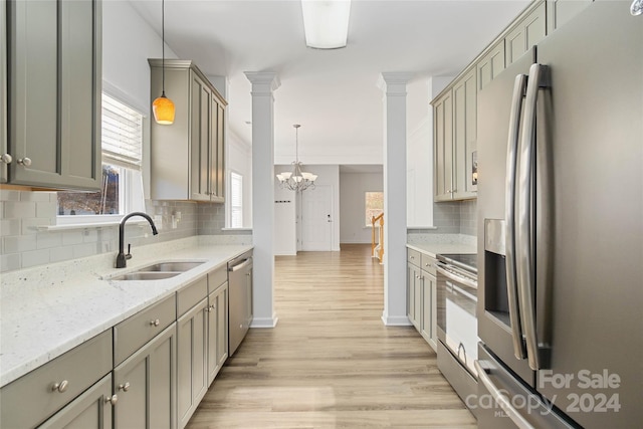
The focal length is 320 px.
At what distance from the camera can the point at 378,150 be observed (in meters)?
8.25

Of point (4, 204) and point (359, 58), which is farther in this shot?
point (359, 58)

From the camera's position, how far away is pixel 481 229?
1222mm

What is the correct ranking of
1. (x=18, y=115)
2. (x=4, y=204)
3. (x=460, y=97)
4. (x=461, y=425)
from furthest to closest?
(x=460, y=97) → (x=461, y=425) → (x=4, y=204) → (x=18, y=115)

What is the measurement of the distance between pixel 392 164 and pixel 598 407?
3.02m

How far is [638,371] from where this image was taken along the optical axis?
24.6 inches

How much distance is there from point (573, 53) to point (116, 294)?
179cm

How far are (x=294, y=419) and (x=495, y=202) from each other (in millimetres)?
1709

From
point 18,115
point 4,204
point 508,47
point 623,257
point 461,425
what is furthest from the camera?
point 508,47

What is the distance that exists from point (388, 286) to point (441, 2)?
2.65 m

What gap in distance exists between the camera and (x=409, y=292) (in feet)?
11.2

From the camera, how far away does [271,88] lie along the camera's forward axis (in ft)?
11.5

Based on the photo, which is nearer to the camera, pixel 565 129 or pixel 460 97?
pixel 565 129

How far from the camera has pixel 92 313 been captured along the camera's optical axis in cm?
113

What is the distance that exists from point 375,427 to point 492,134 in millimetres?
1723

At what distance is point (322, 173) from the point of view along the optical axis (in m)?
9.68

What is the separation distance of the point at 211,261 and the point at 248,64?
2136 millimetres

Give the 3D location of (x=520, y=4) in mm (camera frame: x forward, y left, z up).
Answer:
(2406, -1507, 1587)

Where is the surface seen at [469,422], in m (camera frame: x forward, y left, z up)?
(1.89, -0.88, -1.23)

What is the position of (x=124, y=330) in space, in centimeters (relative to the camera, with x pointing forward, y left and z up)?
(115, 71, -42)

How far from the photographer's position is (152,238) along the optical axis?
2570 millimetres

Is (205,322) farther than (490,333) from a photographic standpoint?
Yes

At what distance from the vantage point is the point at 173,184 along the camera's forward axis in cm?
264
